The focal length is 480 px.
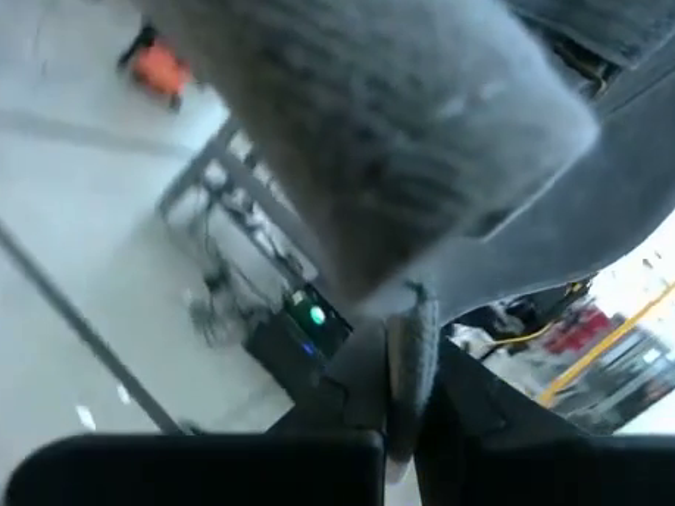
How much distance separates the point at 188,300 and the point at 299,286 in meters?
0.628

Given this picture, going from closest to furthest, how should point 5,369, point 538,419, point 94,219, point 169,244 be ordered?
point 538,419, point 5,369, point 94,219, point 169,244

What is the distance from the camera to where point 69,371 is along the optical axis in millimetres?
1511

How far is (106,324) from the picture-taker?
1772mm

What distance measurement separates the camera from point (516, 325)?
8.864ft

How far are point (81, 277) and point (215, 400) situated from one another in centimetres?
71.9

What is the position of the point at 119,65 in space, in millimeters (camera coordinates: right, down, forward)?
(-1846, -1591, 4016)

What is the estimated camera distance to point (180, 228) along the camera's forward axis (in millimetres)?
2736

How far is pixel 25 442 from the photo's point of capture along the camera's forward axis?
4.091ft

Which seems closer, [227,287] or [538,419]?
[538,419]

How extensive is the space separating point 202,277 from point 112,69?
2.295 meters

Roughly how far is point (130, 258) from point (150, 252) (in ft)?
0.549

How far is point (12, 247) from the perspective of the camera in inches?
67.25

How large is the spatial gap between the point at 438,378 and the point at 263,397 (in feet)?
7.259

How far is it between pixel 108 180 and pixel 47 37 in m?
1.570

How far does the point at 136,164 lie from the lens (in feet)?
9.629

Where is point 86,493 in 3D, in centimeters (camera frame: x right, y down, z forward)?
(-1.9, 1.8, 3.5)

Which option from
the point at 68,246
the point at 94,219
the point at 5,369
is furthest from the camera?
the point at 94,219

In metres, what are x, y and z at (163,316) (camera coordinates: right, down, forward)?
(-0.754, 0.278, 2.061)

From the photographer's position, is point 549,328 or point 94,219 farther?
point 549,328

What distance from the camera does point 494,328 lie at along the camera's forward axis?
8.990 ft

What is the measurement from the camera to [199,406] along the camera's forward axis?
1.817 m

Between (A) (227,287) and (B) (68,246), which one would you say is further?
(A) (227,287)
